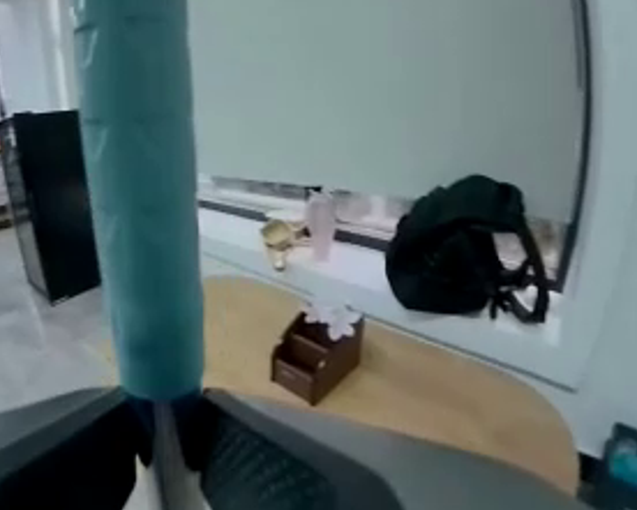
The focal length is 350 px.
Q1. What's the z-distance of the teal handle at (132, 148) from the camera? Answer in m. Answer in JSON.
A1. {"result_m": 0.059}

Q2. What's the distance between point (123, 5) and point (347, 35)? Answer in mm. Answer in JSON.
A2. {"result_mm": 1287}

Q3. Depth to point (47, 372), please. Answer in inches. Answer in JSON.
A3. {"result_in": 42.0}

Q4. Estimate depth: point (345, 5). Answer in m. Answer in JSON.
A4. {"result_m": 1.079}

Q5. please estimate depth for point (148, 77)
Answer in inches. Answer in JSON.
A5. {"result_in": 2.2}

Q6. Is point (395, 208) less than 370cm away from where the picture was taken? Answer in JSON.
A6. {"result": true}

